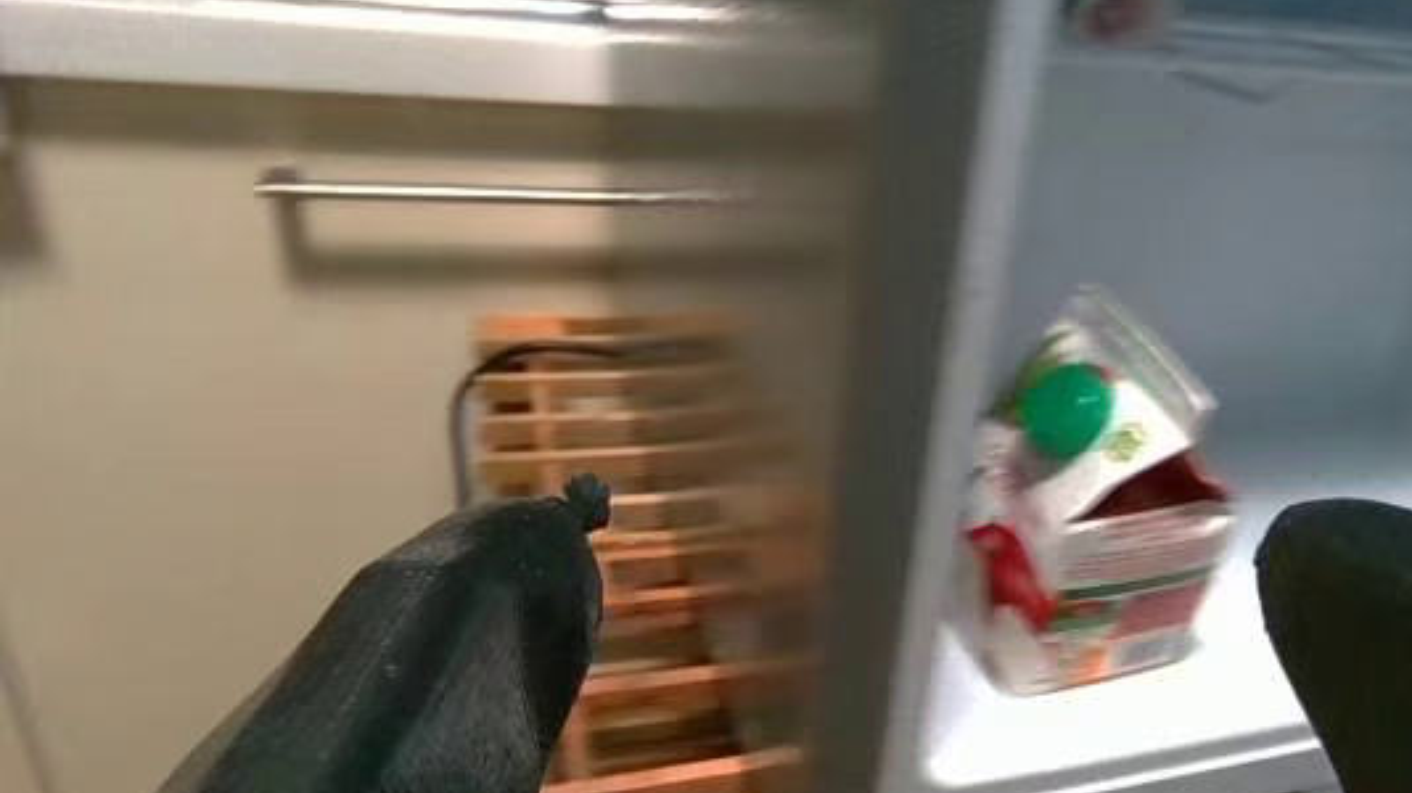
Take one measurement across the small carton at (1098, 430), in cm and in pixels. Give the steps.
Physical size ≈ 12.9 cm
Edges: (1098, 292), (1098, 680)
Size in the image = 680 - 292 = 388 px
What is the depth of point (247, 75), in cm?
54.7
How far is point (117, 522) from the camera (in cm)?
63.6
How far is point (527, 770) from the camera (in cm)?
8.4
